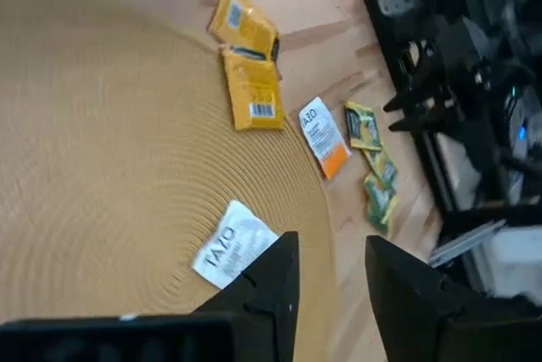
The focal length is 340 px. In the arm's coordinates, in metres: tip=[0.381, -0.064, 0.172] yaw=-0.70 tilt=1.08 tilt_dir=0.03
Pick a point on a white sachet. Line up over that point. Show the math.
White sachet: at (234, 246)
Where the gripper would land: (110, 265)
Offset right in the picture ≈ 0.086 m
Offset up in the picture ≈ 0.019 m
Picture right, in the arm's axes = (cos(yaw), sin(yaw)) = (cos(-0.70), sin(-0.70)) = (0.765, -0.644)
Picture up, in the arm's axes = (-sin(yaw), cos(yaw)) = (0.644, 0.765)
Move = offset right × picture right + offset up × picture up = 0.086 × (0.765, -0.644) + 0.019 × (0.644, 0.765) = (0.078, -0.041) m
New position = tip + move = (0.381, -0.064) + (0.078, -0.041) = (0.459, -0.105) m
Distance to move = √(0.078² + (-0.041)²) = 0.088 m
Lined up already (within 0.02 m)? 0.088 ≥ 0.02, so no
